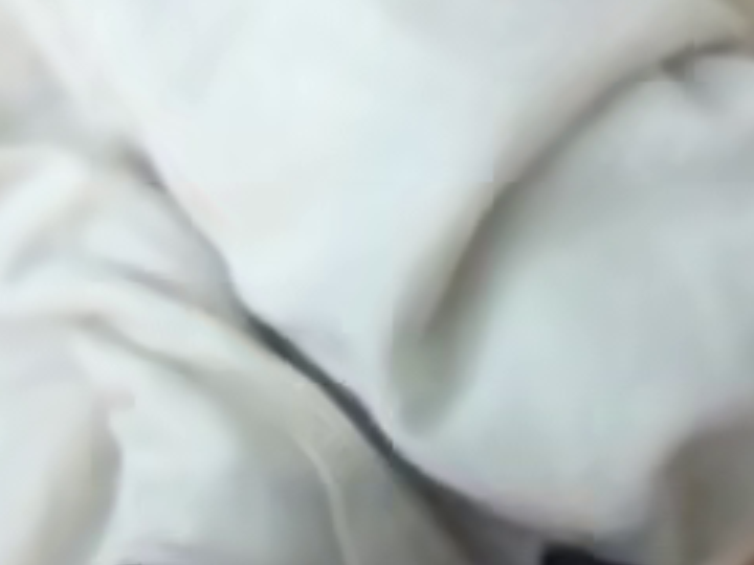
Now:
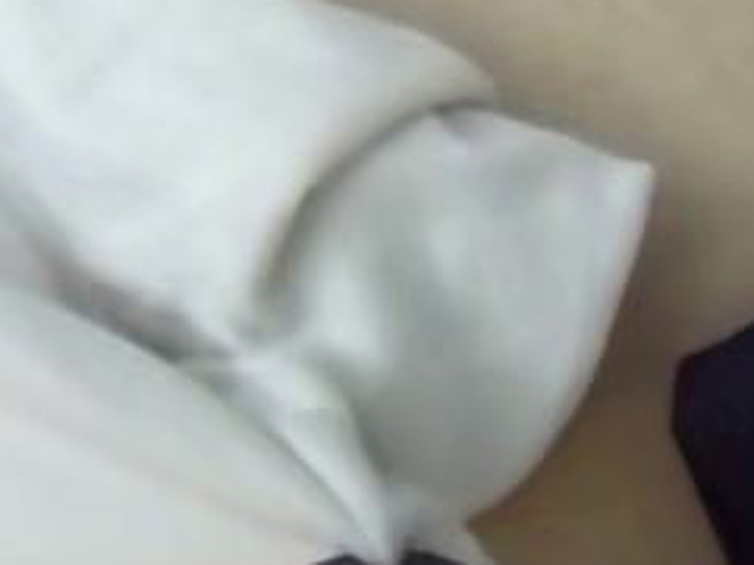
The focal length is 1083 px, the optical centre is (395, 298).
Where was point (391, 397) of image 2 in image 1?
[701, 449]
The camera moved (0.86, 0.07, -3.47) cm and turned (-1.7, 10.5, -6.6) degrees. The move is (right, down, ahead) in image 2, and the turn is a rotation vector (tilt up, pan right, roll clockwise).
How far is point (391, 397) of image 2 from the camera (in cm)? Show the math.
In image 1: (701, 449)
Lens distortion: too large to triangulate
Depth by eye ≈ 12.8 cm
